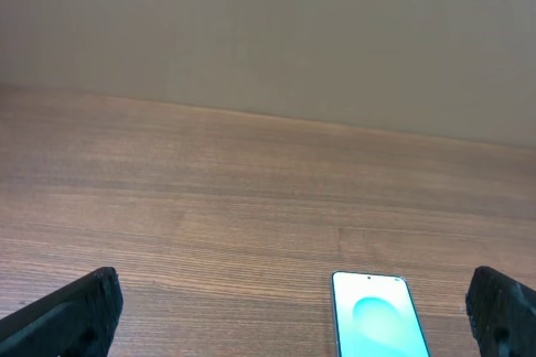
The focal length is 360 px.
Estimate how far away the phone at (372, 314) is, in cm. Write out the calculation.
Real size ≈ 6.9 cm
Endpoints: (334, 314), (416, 314)
Size in the image = 416 − 334 = 82 px
Depth = focal length × real size / size in the image = 360 × 6.9 / 82 = 30.3 cm
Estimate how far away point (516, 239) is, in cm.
41.4
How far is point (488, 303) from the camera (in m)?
0.086
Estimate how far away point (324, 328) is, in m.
0.278
